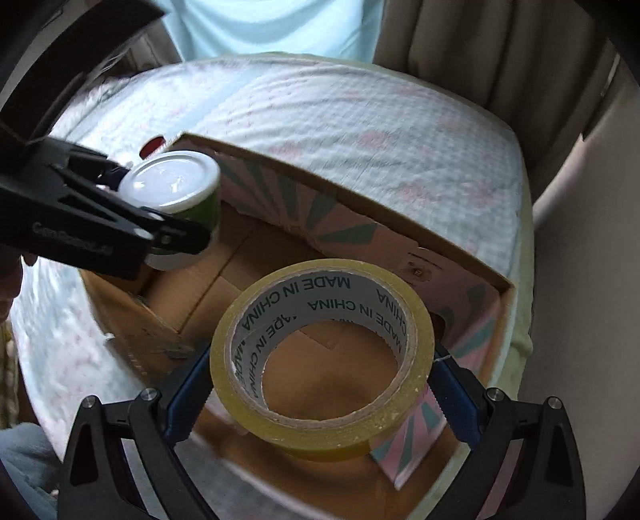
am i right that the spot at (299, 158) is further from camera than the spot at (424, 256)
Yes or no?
yes
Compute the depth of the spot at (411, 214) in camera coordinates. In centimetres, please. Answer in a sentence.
It's about 25.2 cm away.
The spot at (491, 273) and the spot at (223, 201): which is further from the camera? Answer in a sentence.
That would be the spot at (223, 201).
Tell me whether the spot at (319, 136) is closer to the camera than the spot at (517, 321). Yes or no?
no
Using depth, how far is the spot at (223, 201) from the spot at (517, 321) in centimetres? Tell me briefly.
About 37.3 cm apart.
